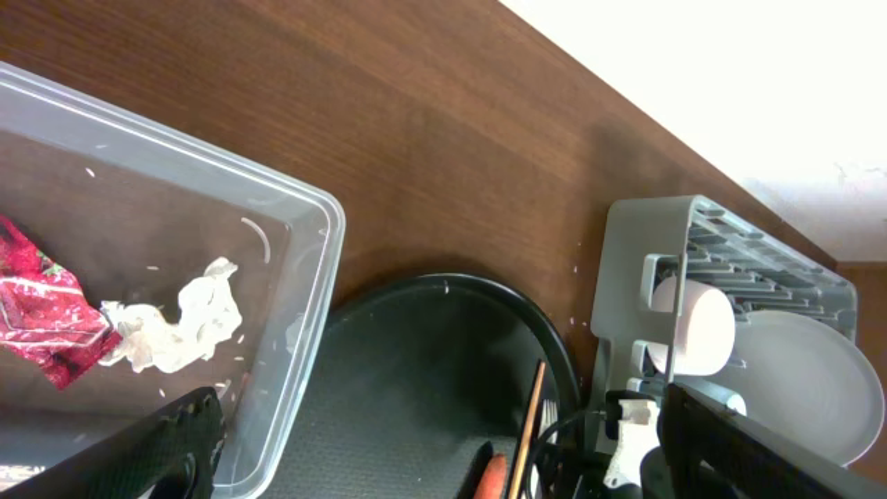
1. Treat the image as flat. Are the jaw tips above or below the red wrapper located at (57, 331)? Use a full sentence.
In the image, the jaw tips are below the red wrapper located at (57, 331).
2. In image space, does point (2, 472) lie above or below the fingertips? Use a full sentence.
In the 2D image, point (2, 472) is below the fingertips.
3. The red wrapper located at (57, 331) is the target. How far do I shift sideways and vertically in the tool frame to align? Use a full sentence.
To center the red wrapper located at (57, 331) on the tool axis, the gripper moves 233 mm to the left and 90 mm down.
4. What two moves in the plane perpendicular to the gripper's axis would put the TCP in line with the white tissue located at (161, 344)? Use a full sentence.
The in-plane displacement from the gripper axis to the white tissue located at (161, 344) amounts to 184 mm to the left and 111 mm down.
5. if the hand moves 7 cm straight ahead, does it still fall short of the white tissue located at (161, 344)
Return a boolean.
true
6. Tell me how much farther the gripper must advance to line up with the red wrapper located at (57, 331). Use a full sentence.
The fingertips would draw level with the red wrapper located at (57, 331) after a forward move of 149 mm.
